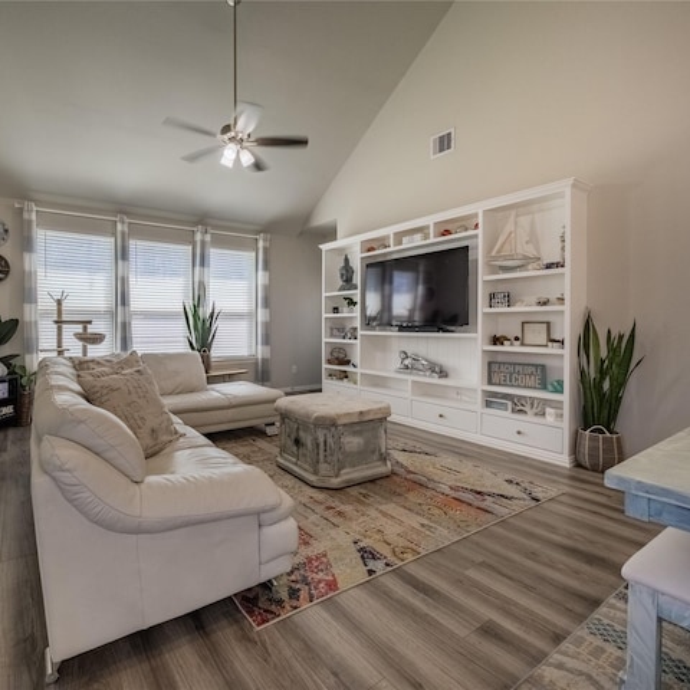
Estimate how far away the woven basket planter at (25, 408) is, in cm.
442.2
